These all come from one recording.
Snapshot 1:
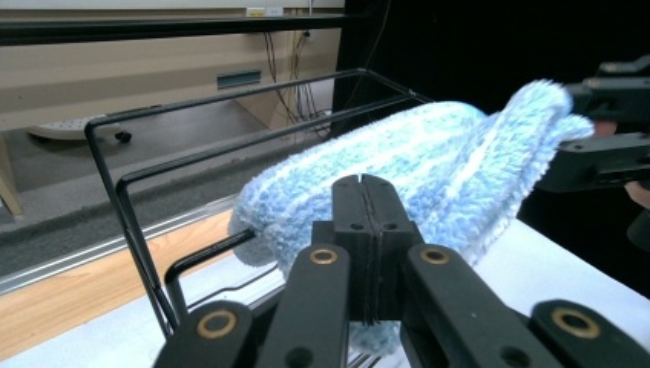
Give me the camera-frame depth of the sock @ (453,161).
14.7 cm

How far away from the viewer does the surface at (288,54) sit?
154.7 cm

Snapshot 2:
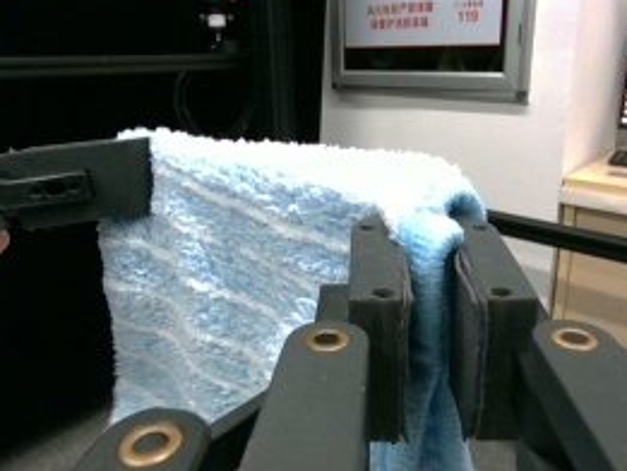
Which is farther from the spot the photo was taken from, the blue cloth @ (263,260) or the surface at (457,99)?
The surface at (457,99)

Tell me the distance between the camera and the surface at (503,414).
7.9 cm

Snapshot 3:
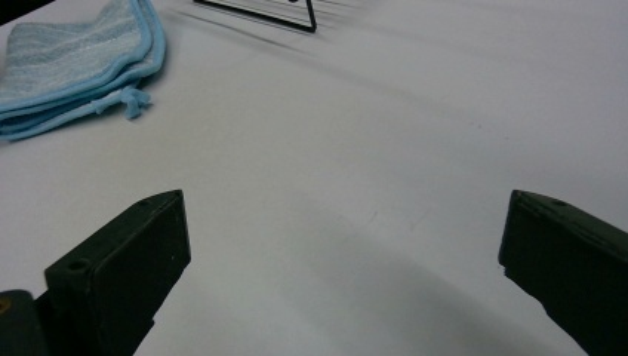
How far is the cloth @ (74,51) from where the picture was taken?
30.5 cm

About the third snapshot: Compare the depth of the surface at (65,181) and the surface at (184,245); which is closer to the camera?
The surface at (184,245)

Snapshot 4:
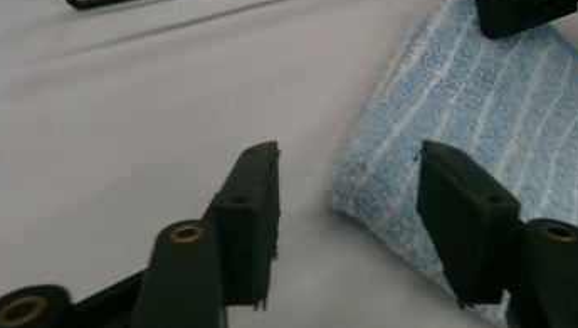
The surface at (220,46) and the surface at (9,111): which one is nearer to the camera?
The surface at (9,111)

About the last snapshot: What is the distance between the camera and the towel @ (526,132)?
17.4 cm

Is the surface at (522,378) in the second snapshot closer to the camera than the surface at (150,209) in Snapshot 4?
Yes

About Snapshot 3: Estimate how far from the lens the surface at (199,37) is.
31.8 cm

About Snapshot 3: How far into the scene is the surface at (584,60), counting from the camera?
19.4 cm

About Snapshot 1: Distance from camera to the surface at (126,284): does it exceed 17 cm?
Yes

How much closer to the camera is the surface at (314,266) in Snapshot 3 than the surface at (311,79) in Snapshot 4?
3.2 cm

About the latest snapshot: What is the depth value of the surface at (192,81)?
16.7 cm

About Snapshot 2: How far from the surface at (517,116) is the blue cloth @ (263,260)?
122.7 cm

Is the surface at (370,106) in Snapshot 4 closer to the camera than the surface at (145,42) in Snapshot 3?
Yes

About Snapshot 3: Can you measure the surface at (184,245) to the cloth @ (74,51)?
32.3 cm

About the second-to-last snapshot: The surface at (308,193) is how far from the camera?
17.4 cm

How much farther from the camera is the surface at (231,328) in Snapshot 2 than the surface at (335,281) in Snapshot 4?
3.0 cm

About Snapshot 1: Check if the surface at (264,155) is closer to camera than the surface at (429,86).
No

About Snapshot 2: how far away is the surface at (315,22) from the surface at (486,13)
43.7 cm

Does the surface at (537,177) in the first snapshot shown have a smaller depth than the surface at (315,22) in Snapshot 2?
Yes

